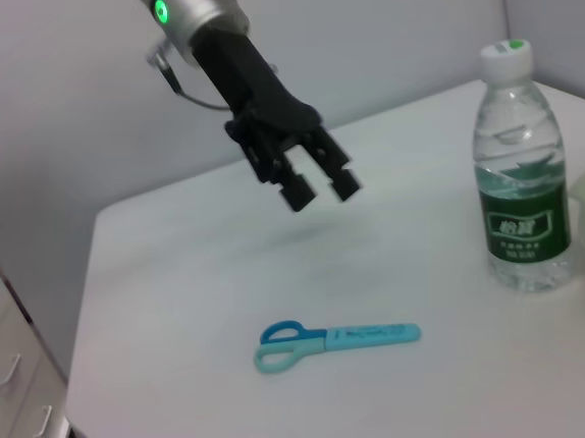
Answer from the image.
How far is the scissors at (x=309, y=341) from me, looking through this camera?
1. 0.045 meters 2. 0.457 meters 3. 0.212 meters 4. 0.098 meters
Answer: 2
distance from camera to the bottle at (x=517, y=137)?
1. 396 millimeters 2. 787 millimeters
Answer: 1
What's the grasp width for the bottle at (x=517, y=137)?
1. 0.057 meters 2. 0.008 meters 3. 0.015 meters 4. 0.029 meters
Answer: 1
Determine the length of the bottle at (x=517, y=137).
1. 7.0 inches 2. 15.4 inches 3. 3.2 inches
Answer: 1
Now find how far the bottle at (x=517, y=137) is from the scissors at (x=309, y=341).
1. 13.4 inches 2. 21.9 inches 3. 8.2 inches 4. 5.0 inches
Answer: 3
